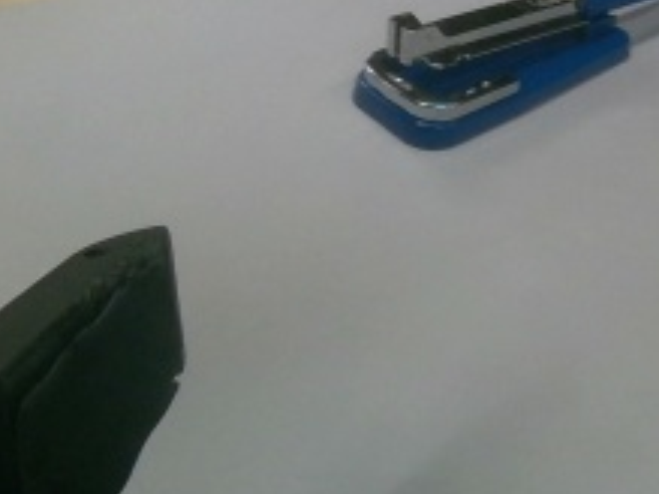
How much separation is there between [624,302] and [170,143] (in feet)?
0.57

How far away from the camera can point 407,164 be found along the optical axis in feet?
0.80

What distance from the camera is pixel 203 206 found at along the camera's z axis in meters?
0.23

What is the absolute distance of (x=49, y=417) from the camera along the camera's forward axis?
0.07m

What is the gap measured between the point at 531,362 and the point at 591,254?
0.165 ft

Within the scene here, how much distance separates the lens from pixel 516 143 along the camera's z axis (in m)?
0.25

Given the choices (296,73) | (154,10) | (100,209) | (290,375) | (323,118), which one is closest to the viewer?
(290,375)

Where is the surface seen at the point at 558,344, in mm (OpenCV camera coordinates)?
(65, 28, 181)

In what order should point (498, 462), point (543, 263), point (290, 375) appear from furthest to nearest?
point (543, 263), point (290, 375), point (498, 462)

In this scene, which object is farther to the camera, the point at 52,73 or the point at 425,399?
the point at 52,73

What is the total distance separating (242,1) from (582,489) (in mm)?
289

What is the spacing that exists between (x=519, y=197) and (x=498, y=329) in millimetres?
61

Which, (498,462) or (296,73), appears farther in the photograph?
(296,73)

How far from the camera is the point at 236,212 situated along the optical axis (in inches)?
8.97

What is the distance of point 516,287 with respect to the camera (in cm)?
19.7

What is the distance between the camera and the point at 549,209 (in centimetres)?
22.1

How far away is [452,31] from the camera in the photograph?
0.25 metres

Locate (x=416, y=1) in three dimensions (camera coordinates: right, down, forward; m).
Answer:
(0.047, -0.132, 0.343)

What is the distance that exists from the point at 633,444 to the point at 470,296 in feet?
0.20

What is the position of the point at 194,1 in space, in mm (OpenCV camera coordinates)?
(-70, -129, 346)

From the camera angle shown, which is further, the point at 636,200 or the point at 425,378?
the point at 636,200

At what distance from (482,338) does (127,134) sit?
0.16 meters

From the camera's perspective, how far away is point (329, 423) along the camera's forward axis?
6.67 inches
